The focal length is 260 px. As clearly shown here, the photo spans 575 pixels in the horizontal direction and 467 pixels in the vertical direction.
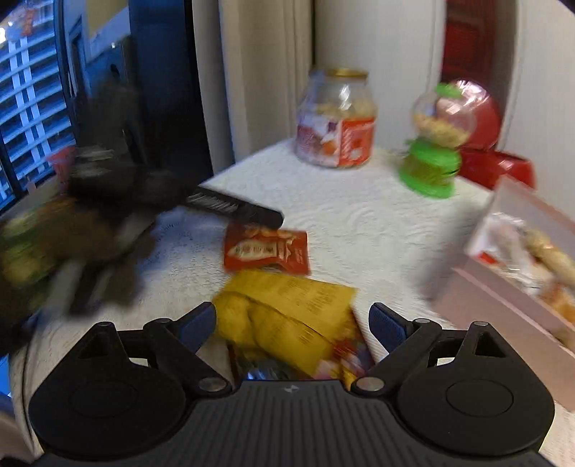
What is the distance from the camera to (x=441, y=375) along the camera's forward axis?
2.12 inches

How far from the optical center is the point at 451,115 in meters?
0.262

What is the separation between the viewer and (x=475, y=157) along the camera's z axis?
43.7 cm

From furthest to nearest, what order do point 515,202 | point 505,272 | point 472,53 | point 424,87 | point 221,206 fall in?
1. point 472,53
2. point 424,87
3. point 515,202
4. point 505,272
5. point 221,206

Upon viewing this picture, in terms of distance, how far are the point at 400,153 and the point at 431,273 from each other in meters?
0.278

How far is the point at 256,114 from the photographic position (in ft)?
1.734

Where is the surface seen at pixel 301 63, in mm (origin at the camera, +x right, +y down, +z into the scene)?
(26, -396, 499)

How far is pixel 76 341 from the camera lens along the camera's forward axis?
16.9cm

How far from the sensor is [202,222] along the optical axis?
28.7cm

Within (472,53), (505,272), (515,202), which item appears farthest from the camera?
(472,53)

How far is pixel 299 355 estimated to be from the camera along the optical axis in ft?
0.483

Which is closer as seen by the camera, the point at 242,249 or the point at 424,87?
the point at 242,249

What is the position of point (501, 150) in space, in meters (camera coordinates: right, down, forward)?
(0.574, -0.248, 0.526)

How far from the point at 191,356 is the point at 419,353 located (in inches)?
2.64

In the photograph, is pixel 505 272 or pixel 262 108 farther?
pixel 262 108

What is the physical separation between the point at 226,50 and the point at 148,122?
0.452 meters

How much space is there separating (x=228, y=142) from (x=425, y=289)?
0.543 m

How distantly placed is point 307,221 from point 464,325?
18.8 centimetres

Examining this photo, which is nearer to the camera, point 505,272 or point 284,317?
point 284,317

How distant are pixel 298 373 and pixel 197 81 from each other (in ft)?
1.948

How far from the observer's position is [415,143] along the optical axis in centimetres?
32.0

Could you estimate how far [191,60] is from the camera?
45.7 centimetres

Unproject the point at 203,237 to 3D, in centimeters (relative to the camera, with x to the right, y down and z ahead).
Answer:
(-9.0, -0.5, 26.9)
